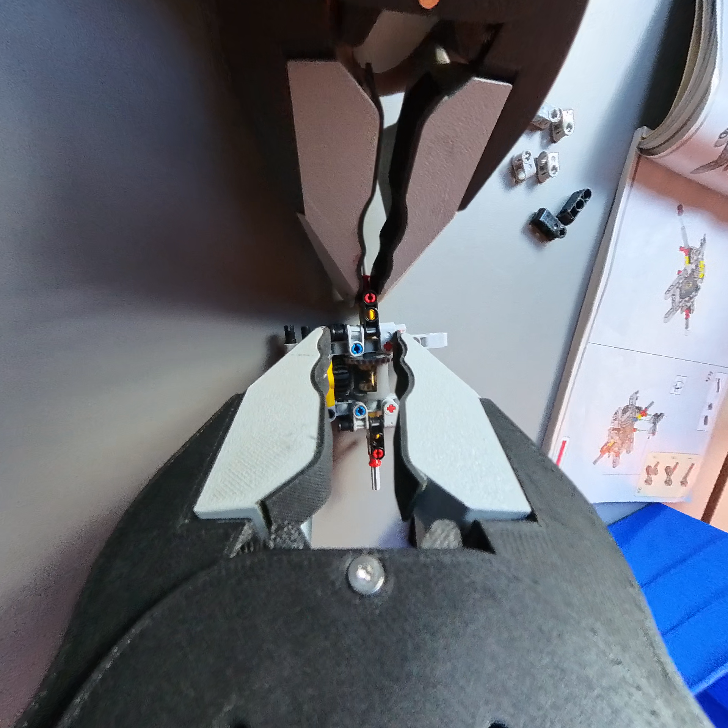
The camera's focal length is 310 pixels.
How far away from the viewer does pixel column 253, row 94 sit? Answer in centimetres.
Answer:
about 7.9 cm
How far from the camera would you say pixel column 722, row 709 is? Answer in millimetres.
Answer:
about 290 mm
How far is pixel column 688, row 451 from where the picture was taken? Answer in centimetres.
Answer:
about 28.3 cm
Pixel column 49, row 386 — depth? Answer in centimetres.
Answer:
about 13.9 cm
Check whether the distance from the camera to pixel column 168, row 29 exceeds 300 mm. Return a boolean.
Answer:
false
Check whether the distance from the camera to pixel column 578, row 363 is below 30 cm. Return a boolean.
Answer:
true
